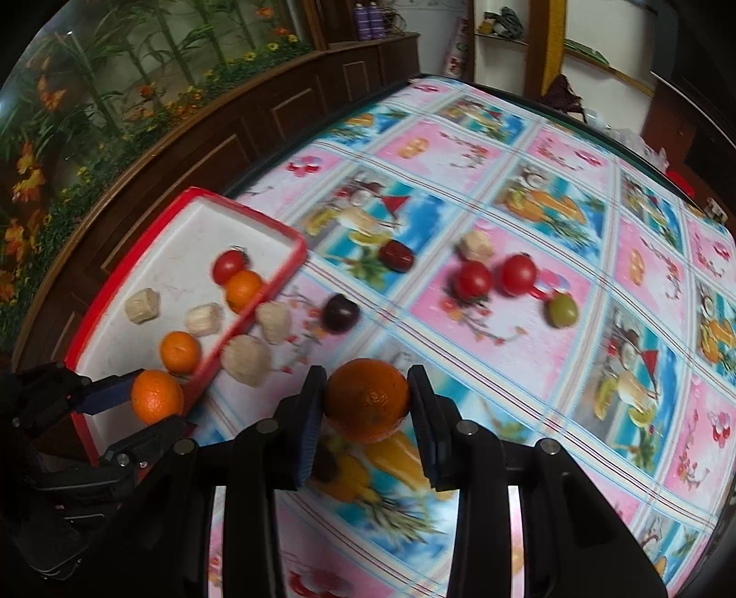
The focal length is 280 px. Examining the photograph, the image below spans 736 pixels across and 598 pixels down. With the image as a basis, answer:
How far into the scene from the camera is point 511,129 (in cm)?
31.5

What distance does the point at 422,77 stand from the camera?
42.7 centimetres

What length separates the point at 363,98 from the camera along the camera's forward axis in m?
0.399

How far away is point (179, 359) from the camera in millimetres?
176

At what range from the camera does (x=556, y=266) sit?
0.662 feet

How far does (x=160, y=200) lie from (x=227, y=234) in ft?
2.391

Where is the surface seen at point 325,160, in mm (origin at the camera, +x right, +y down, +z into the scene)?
(-47, -169, 302)

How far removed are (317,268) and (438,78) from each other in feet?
1.512

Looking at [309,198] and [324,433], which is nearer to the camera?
[324,433]

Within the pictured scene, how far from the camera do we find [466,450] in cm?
7.0

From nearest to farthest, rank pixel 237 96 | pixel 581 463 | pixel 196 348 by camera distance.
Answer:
pixel 581 463 < pixel 196 348 < pixel 237 96

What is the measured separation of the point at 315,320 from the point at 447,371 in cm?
10.3

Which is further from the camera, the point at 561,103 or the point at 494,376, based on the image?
the point at 561,103

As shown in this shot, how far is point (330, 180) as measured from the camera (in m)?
0.285

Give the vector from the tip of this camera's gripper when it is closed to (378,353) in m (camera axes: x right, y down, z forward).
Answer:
(0.008, -0.002, 0.063)

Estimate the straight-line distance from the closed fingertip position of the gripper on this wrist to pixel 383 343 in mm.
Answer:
68

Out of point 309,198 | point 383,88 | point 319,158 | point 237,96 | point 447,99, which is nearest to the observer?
point 309,198

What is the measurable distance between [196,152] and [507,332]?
3.273ft

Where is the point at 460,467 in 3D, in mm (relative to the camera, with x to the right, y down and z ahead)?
(27, 47, 68)

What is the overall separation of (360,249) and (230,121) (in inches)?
35.91

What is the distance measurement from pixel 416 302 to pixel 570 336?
0.413ft

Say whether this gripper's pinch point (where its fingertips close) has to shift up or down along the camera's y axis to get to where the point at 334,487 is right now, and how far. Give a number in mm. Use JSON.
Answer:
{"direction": "down", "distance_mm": 81}

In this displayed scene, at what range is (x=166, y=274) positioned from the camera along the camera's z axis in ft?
0.814

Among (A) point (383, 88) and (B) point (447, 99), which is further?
(A) point (383, 88)

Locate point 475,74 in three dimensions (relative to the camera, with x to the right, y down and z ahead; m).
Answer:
(0.501, -1.040, 0.896)

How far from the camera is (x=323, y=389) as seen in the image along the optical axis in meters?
0.109

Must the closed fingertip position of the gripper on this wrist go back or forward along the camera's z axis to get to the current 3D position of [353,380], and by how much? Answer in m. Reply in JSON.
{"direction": "back", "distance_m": 0.027}
